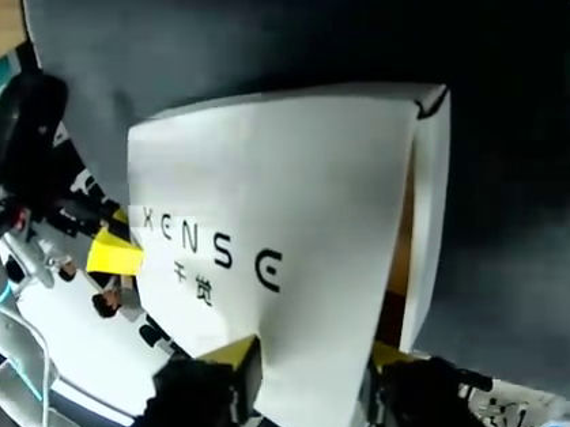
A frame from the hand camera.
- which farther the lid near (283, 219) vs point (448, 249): Point (448, 249).
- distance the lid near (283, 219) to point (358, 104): 4.6 cm.
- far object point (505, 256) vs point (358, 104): Point (505, 256).
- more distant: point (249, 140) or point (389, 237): Point (249, 140).
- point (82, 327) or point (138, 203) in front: Point (138, 203).
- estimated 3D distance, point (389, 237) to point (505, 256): 9.1 cm.
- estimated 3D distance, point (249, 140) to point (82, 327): 341.8 cm.
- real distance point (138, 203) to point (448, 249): 20.1 cm.
